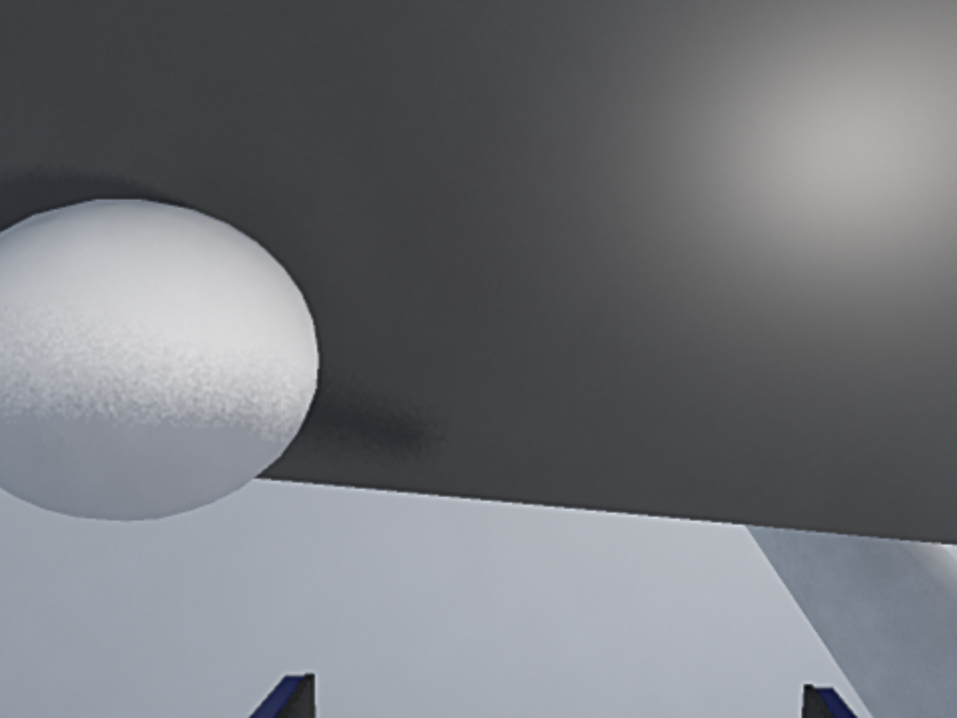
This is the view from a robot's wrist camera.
What lateral offset separates the ball @ [120, 359] from the gripper's fingertips, in mm?
Roughly 72 mm to the left for the ball @ [120, 359].
Tell me whether the spot at [429, 0] or the spot at [216, 248] is closer to the end effector's fingertips.
Closest is the spot at [216, 248].
Lateral offset direction of the spot at [459, 122] relative to the TCP: left or right?
Left, that's it.
